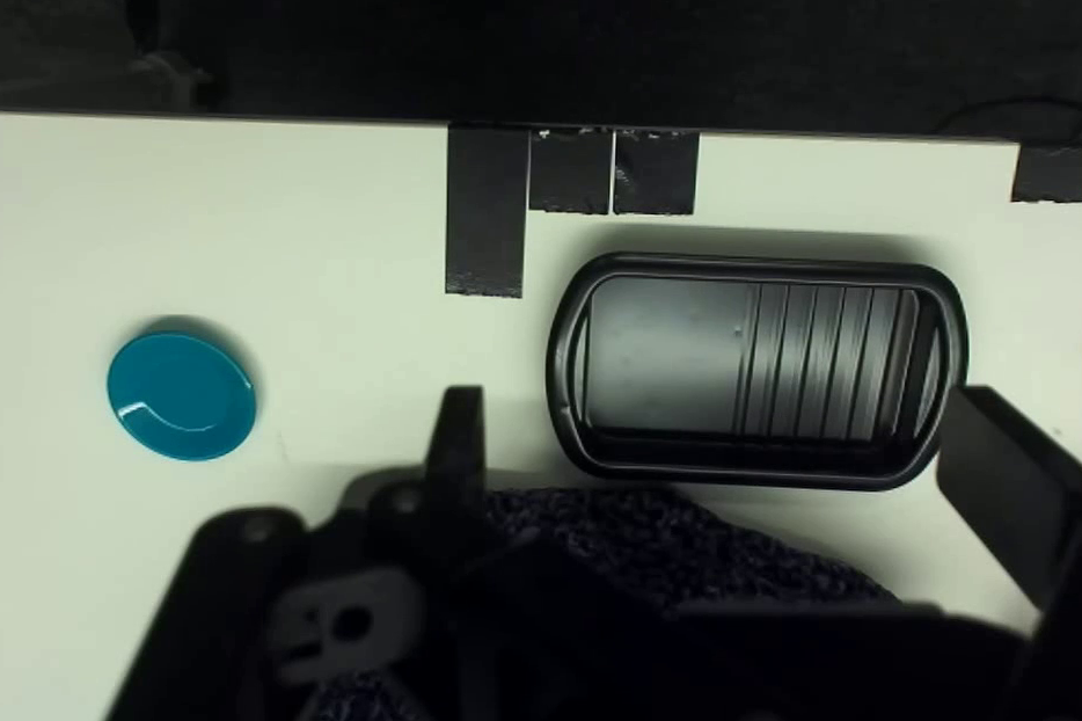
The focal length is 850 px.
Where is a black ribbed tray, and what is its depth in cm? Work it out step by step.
Position in the image: (750, 371)
Endpoints: (548, 363), (962, 379)
Span in pixels = √((962 - 548)² + (379 - 363)²) = 414 px
Real span ≈ 25.9 cm
Distance = focal length × real span / span in pixels = 850 × 25.9 / 414 = 53.2 cm
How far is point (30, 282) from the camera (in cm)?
56.1
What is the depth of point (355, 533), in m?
0.114
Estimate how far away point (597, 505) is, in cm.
57.1
